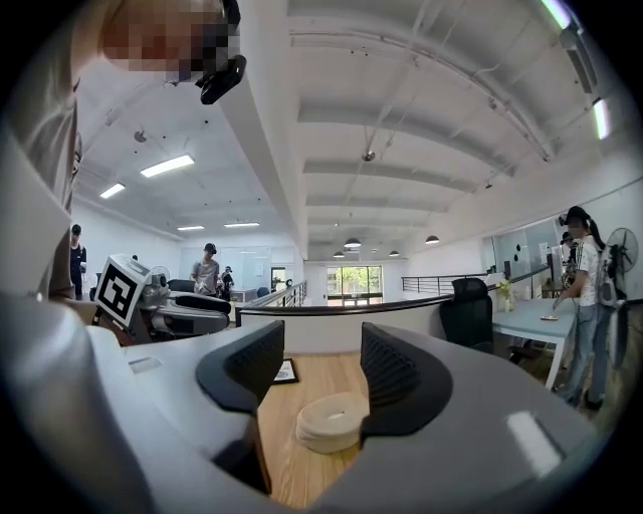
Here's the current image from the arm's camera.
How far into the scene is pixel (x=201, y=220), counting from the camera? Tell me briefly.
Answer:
The camera is separated from pixel (x=201, y=220) by 5.06 m.
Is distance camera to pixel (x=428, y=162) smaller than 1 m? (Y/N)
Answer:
N
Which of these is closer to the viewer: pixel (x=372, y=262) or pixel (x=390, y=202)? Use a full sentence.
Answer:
When pixel (x=372, y=262) and pixel (x=390, y=202) are compared by distance to the camera, the closer is pixel (x=390, y=202).
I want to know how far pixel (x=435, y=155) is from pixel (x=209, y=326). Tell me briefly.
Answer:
The Euclidean distance from pixel (x=435, y=155) to pixel (x=209, y=326) measures 4.26 m.
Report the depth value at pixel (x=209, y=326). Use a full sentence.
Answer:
In this image, the depth of pixel (x=209, y=326) is roughly 0.16 m.
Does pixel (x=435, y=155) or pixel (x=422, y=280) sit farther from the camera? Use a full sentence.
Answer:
Of pixel (x=435, y=155) and pixel (x=422, y=280), the one farther from the camera is pixel (x=422, y=280).
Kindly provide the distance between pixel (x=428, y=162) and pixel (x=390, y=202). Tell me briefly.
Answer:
Pixel (x=428, y=162) and pixel (x=390, y=202) are 1.90 m apart.
